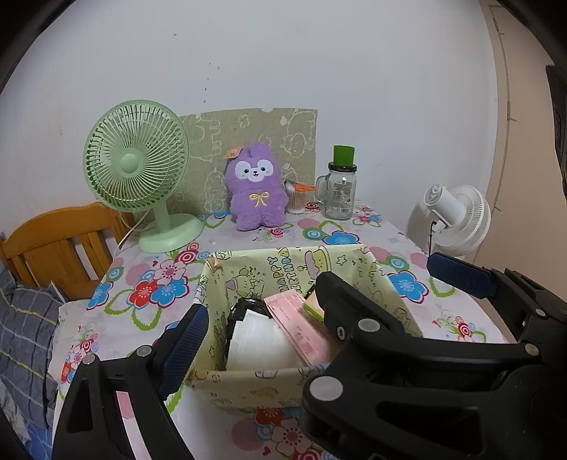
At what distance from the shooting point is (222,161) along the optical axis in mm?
532

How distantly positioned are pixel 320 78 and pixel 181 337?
2.125ft

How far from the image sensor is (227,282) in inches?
9.94

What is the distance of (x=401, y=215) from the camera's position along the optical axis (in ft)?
2.539

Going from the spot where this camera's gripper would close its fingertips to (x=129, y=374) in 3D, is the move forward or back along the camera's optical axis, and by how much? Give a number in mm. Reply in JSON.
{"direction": "back", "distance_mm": 77}

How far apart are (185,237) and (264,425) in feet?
1.341

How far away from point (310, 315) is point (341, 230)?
332mm

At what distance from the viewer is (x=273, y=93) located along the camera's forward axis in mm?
466

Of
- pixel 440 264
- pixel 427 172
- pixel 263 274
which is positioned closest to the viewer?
pixel 440 264

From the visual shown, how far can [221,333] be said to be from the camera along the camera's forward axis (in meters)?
0.220

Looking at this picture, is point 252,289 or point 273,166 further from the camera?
point 273,166

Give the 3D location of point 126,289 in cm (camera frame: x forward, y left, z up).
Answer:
(32.2, 29.5, -7.8)

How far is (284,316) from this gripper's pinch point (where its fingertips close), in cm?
7.5

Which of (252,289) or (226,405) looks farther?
(252,289)

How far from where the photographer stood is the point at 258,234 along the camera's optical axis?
19.13 inches

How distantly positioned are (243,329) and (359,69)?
707 millimetres

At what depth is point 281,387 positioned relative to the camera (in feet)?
0.442

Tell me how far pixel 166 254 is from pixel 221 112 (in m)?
0.375

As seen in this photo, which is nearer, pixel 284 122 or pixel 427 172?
pixel 284 122

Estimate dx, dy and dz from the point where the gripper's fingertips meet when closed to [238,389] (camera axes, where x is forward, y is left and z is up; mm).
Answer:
(1, 34, -68)

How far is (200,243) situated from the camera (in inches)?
17.77

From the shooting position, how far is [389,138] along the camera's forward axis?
1.952 ft

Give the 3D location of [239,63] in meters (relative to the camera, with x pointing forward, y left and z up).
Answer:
(0.397, 0.118, 0.468)

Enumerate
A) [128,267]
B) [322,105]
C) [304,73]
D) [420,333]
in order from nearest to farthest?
1. [420,333]
2. [128,267]
3. [304,73]
4. [322,105]

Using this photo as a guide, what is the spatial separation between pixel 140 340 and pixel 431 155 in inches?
39.76

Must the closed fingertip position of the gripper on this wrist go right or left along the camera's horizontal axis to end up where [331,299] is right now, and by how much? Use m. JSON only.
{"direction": "right", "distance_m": 0.019}

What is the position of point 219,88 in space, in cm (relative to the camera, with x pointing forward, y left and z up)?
(42.6, 16.6, 40.2)
